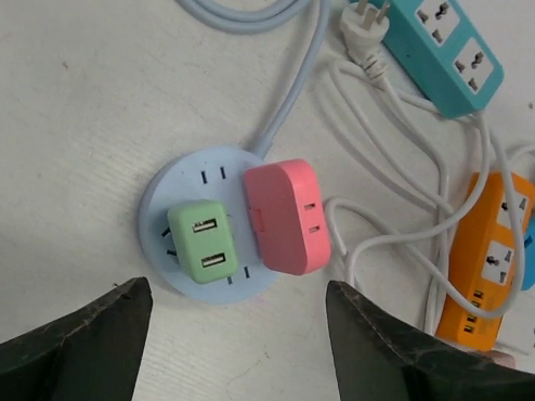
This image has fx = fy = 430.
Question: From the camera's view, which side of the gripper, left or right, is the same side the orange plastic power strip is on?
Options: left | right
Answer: right

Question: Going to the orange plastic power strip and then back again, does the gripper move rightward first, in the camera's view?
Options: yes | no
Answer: yes

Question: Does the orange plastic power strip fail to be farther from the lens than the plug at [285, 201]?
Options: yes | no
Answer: no

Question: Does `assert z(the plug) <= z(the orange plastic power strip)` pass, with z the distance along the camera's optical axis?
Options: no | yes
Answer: yes

